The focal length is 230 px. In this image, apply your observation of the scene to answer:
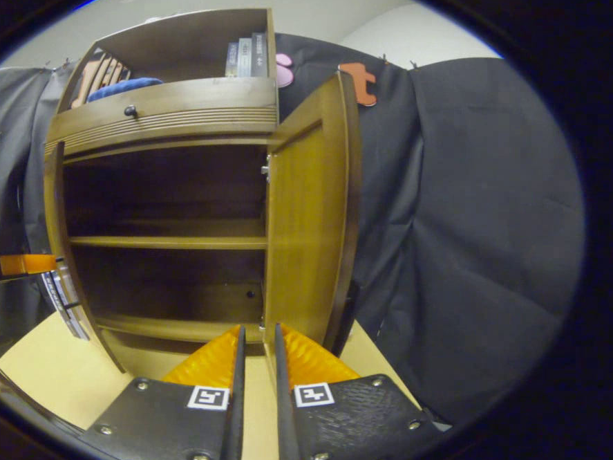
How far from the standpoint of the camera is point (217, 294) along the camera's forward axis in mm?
635

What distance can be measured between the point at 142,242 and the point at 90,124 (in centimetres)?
30.6

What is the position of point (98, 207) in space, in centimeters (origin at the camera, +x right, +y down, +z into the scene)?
(-55.6, -7.7, 40.1)

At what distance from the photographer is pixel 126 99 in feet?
0.795

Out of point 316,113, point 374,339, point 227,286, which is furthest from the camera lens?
point 374,339

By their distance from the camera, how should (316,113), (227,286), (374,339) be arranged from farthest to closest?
(374,339) > (227,286) > (316,113)

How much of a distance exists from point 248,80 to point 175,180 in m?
0.379

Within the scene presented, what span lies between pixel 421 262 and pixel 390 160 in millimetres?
524

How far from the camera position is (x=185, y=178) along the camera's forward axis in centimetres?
53.6

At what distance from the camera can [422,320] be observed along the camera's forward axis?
35.28 inches

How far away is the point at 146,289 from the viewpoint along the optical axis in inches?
21.68

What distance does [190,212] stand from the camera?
0.556m

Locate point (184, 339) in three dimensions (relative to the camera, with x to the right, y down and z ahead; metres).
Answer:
(-0.279, 0.308, 0.415)

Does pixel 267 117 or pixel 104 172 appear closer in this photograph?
pixel 267 117

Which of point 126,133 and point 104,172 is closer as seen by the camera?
point 126,133

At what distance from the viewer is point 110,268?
1.565 ft

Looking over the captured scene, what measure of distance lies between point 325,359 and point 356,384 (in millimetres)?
33

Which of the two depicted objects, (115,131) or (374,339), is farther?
(374,339)

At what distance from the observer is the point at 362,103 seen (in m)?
0.799

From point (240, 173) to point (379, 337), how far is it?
1.239 metres

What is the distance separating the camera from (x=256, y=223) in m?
0.543

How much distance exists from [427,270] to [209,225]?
3.013ft

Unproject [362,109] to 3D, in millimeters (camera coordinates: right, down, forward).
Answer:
(272, -574, 804)
